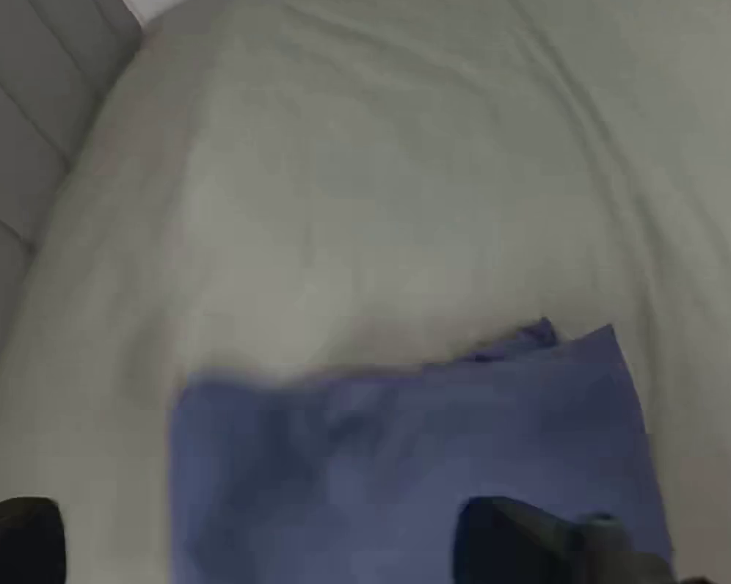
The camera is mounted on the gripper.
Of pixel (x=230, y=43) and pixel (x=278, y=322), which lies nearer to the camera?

pixel (x=278, y=322)

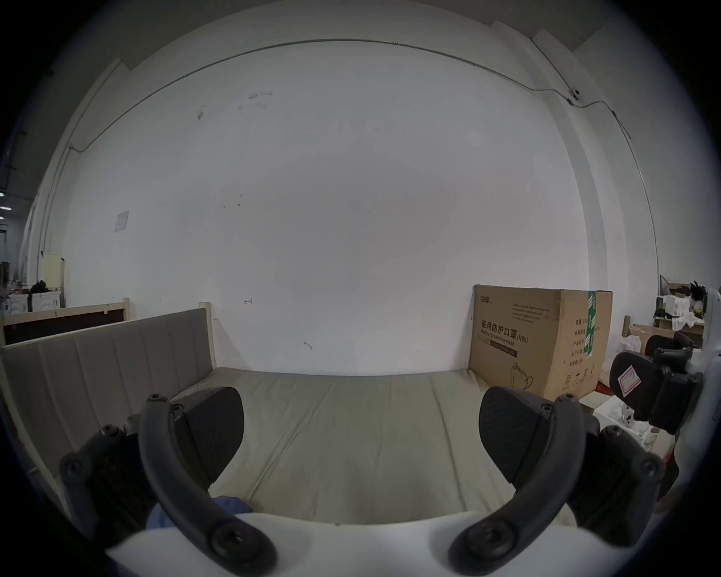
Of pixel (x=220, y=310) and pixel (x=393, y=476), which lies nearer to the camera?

pixel (x=393, y=476)

